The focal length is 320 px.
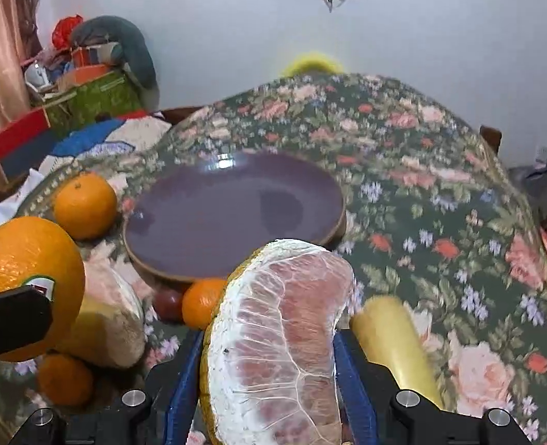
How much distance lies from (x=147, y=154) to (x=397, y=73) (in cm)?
128.4

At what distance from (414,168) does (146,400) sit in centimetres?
38.9

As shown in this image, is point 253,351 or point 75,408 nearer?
point 253,351

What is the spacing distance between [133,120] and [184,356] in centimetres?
113.3

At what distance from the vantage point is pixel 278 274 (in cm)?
12.2

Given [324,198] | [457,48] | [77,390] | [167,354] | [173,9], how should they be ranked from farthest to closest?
[173,9]
[457,48]
[324,198]
[167,354]
[77,390]

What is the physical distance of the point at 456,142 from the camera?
0.480 m

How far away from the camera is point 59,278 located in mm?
91

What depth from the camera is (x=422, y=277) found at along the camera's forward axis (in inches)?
8.33

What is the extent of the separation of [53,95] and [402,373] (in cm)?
182.5

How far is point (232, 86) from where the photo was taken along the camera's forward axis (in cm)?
154.2

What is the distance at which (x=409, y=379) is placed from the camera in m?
0.126

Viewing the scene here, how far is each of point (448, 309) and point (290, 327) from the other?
14.4 centimetres

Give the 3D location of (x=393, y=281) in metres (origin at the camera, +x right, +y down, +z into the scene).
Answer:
(0.083, 0.039, 0.207)

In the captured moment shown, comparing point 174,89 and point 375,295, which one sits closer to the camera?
point 375,295

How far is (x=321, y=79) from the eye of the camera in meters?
0.642

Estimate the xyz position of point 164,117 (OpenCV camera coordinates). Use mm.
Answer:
(-380, -380, 1047)

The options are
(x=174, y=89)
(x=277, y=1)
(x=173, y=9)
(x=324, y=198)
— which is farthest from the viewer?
(x=174, y=89)

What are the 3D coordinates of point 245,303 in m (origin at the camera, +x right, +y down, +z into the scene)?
(-0.010, 0.028, 0.107)

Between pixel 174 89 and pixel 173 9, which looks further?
pixel 174 89

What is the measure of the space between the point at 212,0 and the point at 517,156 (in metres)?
1.702

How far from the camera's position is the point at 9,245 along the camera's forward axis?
0.082 metres

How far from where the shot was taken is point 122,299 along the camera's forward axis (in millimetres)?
193
